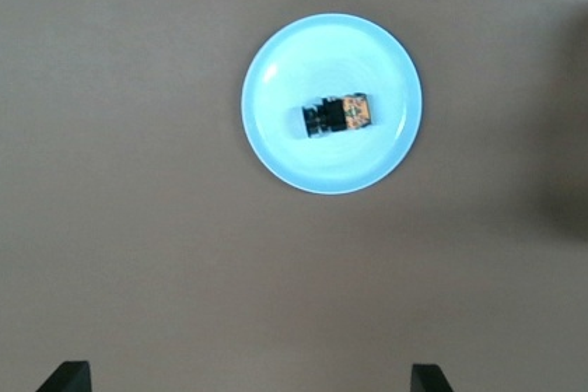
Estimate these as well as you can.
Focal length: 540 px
**Find the orange switch in the camera frame (x right, y down, z forward) and report its coordinates in centimetres.**
[5.4, -7.7, 55.1]

